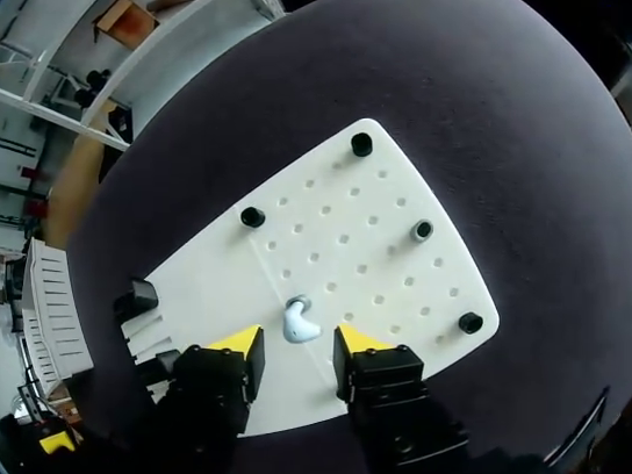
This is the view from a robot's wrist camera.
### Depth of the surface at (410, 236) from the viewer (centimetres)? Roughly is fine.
Approx. 13 centimetres.

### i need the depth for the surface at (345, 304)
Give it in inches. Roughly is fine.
Approx. 5 inches.

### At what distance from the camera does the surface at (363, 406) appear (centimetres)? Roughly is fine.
Approx. 6 centimetres.

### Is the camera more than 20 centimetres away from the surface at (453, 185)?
Nope.

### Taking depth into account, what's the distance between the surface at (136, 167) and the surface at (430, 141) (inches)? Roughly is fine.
Approx. 11 inches.

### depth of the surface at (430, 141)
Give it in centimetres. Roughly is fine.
Approx. 14 centimetres.

